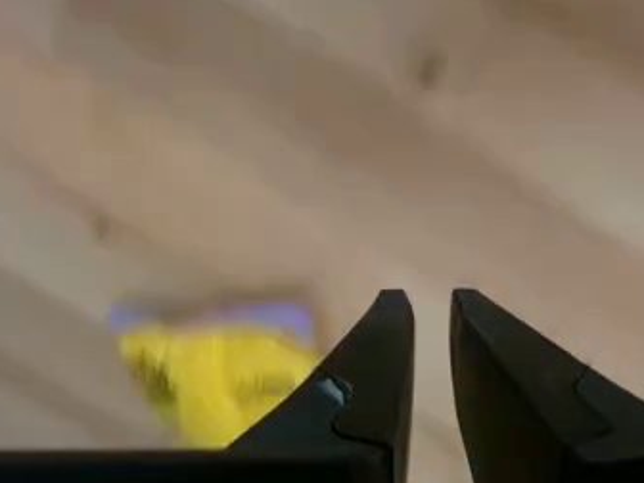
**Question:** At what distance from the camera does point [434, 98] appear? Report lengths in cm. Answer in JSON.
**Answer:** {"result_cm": 15.1}

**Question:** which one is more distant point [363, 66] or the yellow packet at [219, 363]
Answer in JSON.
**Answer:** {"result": "yellow packet at [219, 363]"}

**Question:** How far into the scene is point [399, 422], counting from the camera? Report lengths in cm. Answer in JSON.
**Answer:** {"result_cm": 7.0}

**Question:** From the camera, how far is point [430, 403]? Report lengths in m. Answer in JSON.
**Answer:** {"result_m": 0.204}

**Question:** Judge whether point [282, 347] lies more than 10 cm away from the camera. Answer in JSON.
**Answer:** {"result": true}

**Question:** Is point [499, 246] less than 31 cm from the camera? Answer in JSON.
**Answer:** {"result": true}

